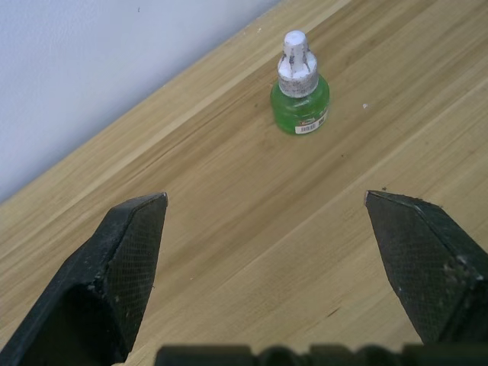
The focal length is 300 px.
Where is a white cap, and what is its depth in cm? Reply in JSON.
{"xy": [297, 65], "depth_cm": 19.2}
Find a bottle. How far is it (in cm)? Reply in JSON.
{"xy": [300, 91], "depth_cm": 20.5}
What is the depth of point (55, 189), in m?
0.305
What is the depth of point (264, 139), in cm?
25.8
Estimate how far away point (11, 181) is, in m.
0.277
